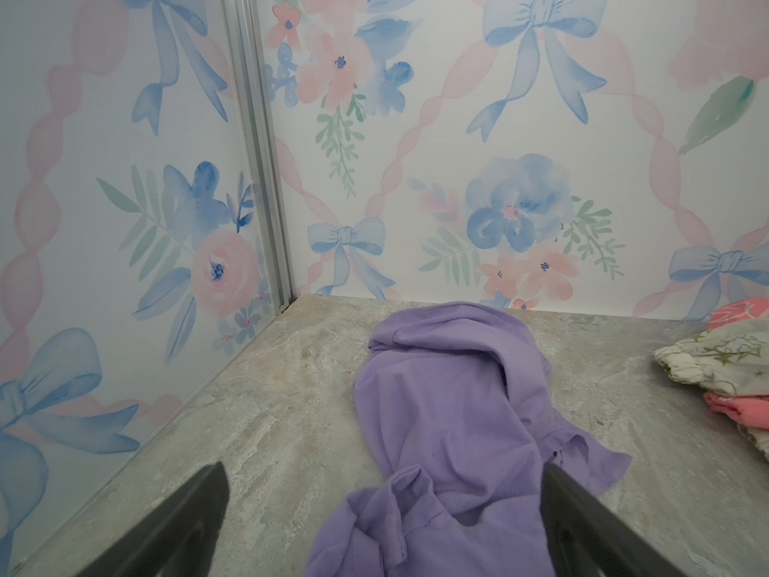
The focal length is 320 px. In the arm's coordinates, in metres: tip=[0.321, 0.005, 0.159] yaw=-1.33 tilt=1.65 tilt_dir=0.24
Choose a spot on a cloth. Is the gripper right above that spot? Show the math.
Cloth: at (451, 409)
Spot straight below the gripper: below the image
Gap right in the image ≈ 0.055 m
Gap up in the image ≈ 0.134 m
Image right, in the arm's axes = (cos(yaw), sin(yaw)) = (cos(-1.33), sin(-1.33)) = (0.238, -0.971)
Image up, in the arm's axes = (-sin(yaw), cos(yaw)) = (0.971, 0.238)
Move = gap right × image right + gap up × image up = 0.055 × (0.238, -0.971) + 0.134 × (0.971, 0.238) = (0.143, -0.022) m
New position = tip + move = (0.321, 0.005) + (0.143, -0.022) = (0.464, -0.017) m
Length of the move = √(0.143² + (-0.022)²) = 0.145 m
Lined up (within 0.02 m)? 0.145 ≥ 0.02, so no
